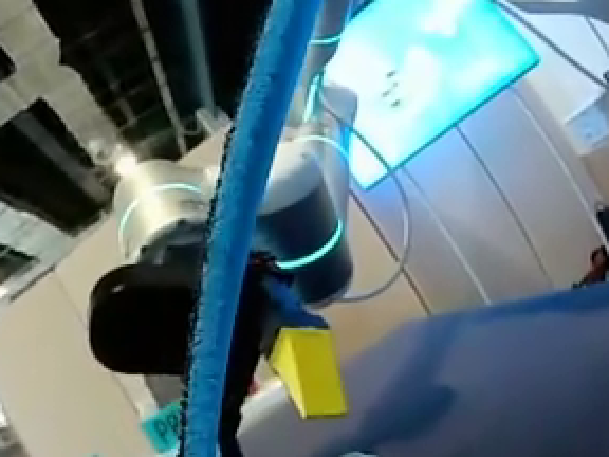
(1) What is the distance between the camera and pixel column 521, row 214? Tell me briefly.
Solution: It's 2.40 m away.
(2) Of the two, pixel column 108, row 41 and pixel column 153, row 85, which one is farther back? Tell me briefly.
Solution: It would be pixel column 153, row 85.
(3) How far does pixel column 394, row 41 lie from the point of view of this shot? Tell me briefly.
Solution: Maybe 1.88 m.
